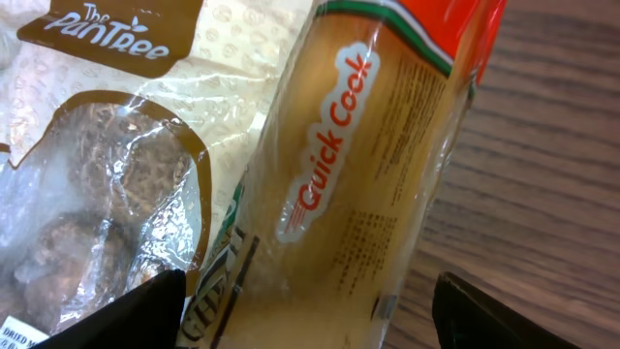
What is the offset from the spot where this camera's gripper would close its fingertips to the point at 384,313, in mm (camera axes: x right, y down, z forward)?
(25, 11, 8)

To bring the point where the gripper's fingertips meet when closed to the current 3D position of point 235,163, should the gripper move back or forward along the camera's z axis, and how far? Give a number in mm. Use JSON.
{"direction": "forward", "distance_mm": 23}

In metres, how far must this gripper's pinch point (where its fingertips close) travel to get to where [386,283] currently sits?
0.025

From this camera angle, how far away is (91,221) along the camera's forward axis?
12.0cm

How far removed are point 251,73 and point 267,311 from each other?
3.26 inches

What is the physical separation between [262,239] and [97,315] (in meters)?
0.038

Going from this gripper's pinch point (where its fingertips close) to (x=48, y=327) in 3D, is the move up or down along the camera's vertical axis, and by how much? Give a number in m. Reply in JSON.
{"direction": "down", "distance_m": 0.023}

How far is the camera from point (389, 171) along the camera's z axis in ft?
0.281

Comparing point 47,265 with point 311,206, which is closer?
point 311,206

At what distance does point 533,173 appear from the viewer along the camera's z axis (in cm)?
13.1

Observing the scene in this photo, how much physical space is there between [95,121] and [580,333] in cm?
21.3

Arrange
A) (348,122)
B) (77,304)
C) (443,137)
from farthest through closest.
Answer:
(77,304) → (443,137) → (348,122)

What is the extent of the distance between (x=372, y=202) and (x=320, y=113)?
2.8cm

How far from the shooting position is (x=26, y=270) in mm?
121

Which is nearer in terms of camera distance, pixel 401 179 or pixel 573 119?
pixel 401 179

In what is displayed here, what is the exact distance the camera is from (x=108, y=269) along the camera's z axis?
0.393ft

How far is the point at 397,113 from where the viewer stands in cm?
8.1

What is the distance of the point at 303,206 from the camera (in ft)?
0.258

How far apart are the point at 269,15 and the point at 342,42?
0.190 ft

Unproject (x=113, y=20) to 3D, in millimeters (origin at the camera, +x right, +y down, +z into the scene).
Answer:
(-76, -60, 122)

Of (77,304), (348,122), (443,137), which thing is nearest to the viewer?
(348,122)

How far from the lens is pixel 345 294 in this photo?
89mm

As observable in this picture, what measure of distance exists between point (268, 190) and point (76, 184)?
8.8 centimetres

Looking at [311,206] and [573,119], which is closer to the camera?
[311,206]

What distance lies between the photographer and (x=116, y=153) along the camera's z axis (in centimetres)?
11.6

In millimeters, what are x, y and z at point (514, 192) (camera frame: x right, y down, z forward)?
(88, 8, 132)

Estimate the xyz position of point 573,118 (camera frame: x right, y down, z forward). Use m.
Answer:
(0.111, -0.023, 0.130)
